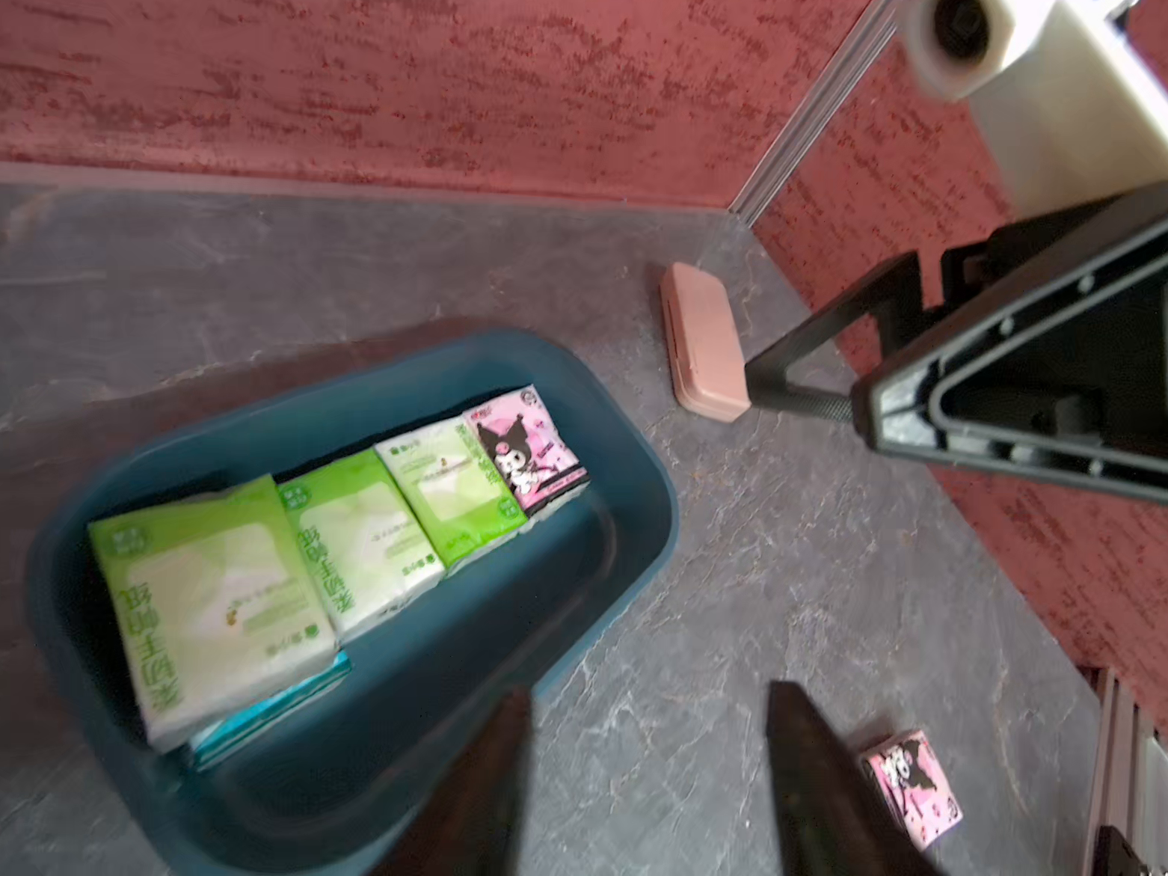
Give the depth of the green packet at pixel <225, 628> relative to the camera.
1: 6.8 inches
2: 13.0 inches
3: 24.7 inches
1
What length does the green packet at pixel <225, 628> have?
1: 2.8 inches
2: 2.0 inches
1
